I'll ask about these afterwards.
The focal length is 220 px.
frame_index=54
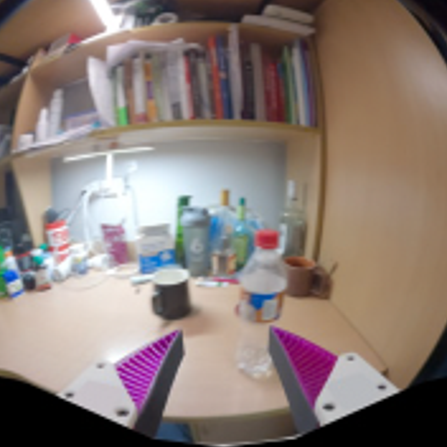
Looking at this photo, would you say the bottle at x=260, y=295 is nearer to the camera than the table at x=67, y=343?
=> yes
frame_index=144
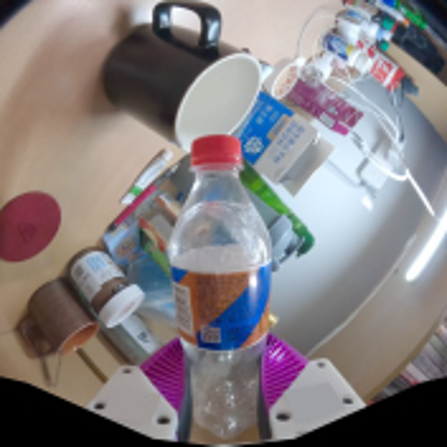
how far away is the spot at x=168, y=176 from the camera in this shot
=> 34.8 cm
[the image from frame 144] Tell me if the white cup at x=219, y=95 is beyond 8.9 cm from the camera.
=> yes
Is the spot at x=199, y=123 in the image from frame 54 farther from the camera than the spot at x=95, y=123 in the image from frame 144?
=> yes
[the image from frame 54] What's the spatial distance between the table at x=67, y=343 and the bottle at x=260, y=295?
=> 42.9 cm
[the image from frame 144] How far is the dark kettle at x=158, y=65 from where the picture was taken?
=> 11.0 cm
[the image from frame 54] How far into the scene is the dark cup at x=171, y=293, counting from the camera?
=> 47.5 cm
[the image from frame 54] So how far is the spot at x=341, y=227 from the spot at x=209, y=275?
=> 44.2 cm
